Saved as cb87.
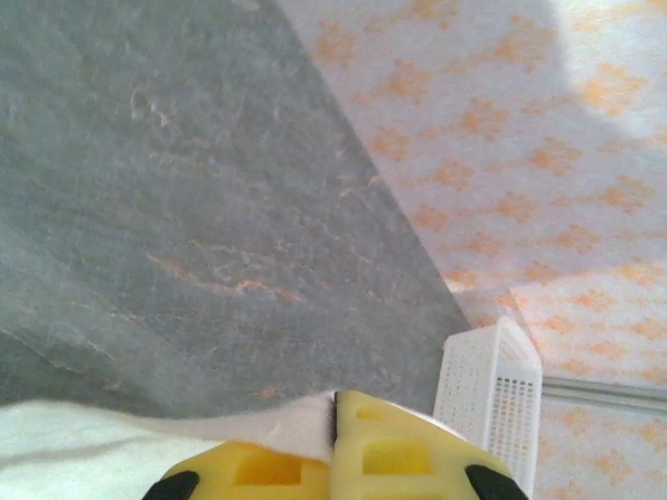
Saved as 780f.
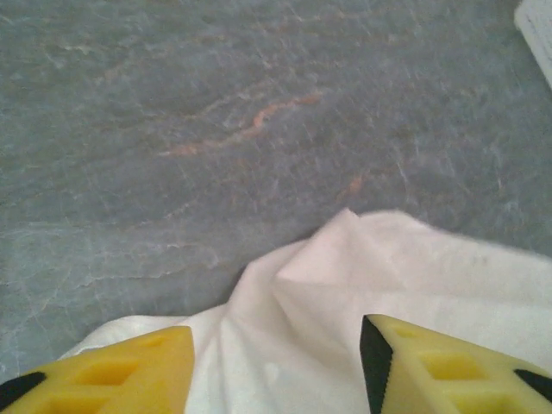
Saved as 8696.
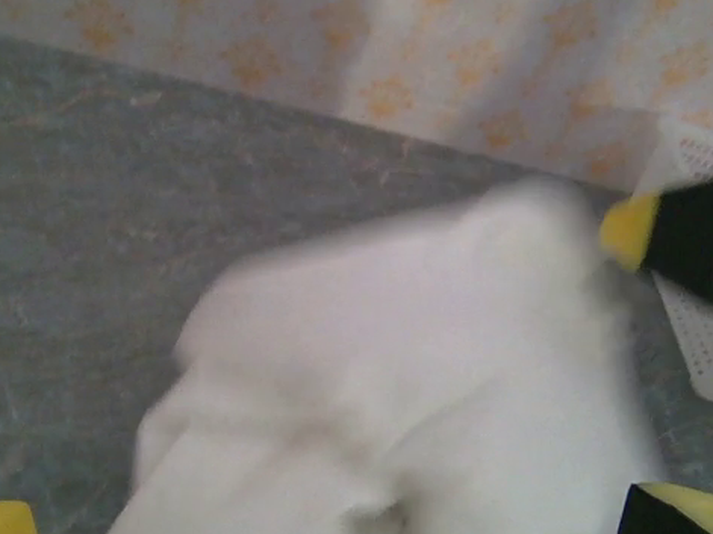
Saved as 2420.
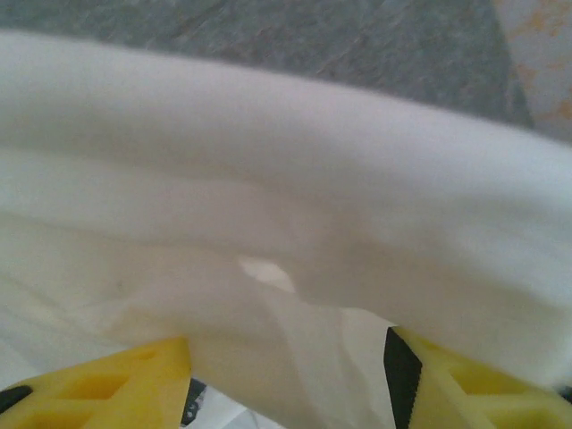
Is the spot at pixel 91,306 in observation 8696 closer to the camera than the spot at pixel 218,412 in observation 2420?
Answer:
no
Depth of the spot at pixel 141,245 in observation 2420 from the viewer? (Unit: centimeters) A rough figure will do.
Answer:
21
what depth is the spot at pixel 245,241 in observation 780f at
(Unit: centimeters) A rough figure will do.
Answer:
29
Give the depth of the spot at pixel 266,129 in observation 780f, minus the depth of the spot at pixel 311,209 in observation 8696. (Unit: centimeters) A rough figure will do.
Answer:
-20
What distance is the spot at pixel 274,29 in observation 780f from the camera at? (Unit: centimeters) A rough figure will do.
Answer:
36
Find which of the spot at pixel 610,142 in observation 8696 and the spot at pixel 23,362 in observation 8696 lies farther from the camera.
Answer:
spot at pixel 610,142 in observation 8696
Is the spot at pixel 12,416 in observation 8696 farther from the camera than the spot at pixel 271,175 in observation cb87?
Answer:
no
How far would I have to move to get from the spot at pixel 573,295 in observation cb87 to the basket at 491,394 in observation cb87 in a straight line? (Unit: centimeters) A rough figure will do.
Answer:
20
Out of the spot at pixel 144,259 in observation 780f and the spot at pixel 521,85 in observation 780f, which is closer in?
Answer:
spot at pixel 144,259 in observation 780f
